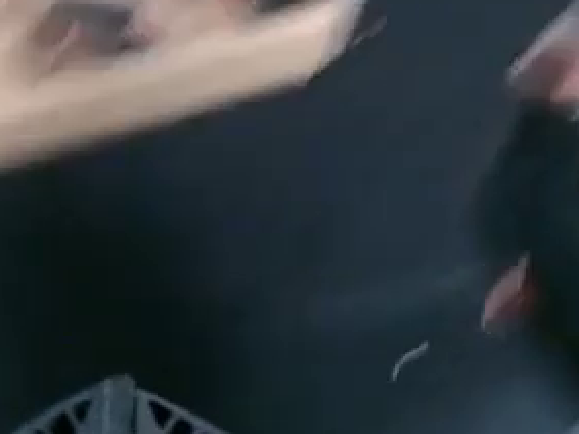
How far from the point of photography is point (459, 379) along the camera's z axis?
0.36 metres

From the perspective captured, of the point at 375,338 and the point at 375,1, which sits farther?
the point at 375,1

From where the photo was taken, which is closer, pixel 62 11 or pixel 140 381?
pixel 140 381

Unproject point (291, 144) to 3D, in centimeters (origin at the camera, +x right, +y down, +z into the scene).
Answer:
(0.1, -3.1, 39.8)

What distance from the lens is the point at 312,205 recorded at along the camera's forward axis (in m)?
0.39

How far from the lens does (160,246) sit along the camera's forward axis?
14.61 inches

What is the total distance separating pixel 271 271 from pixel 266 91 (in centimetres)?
8.1

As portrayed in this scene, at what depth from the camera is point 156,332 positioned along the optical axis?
355 millimetres

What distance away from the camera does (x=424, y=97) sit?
0.42 metres

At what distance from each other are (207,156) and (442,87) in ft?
0.36

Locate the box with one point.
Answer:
[164,95]

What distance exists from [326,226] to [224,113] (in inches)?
2.64

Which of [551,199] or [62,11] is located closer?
[551,199]

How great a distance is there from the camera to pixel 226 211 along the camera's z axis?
0.38 meters

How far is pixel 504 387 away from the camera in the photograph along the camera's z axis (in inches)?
14.20

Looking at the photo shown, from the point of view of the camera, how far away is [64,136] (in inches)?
14.47

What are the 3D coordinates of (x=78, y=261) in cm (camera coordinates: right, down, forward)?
(-8.4, 1.7, 36.5)

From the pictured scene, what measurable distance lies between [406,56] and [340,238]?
0.10m
